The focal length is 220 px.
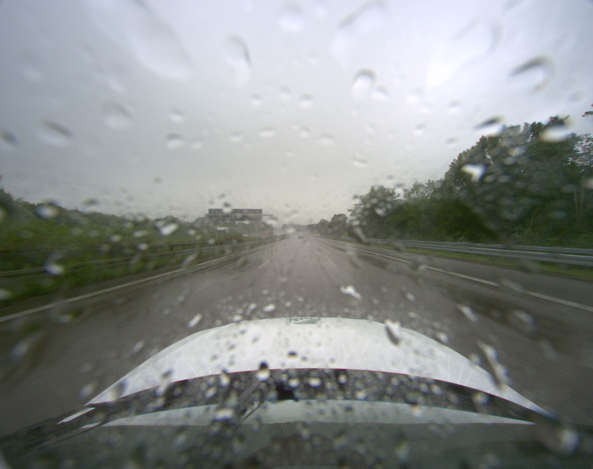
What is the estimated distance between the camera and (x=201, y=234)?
20444 mm

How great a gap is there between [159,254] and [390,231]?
162 ft

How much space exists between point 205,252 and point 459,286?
48.6 feet

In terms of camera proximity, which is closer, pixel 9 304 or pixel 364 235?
pixel 9 304

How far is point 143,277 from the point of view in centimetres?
946

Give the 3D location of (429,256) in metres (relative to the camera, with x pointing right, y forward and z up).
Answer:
(8.08, 13.85, -1.45)

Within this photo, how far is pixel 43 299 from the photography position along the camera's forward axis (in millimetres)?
5692

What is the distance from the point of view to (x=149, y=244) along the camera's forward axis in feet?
36.2

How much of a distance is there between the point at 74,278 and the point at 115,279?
47.9 inches

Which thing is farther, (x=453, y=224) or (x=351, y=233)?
(x=351, y=233)

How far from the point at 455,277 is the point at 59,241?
42.0 ft

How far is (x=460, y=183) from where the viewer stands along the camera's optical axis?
3025 centimetres

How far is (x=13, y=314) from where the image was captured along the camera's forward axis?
5301mm

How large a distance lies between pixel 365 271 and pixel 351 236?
34.6 meters

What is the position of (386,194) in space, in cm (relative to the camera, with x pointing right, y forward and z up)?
(2252, 5811, 1010)

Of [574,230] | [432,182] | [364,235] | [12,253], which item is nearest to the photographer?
[12,253]

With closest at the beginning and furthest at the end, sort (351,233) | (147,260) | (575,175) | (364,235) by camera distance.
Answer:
(147,260) → (575,175) → (351,233) → (364,235)

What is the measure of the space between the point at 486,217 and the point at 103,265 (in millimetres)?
37810

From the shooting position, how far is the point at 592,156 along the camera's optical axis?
73.4 feet

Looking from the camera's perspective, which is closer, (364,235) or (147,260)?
(147,260)

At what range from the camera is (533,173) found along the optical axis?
70.2 ft

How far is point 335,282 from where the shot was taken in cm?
695

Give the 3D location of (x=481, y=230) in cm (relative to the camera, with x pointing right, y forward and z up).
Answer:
(2101, 2584, 36)
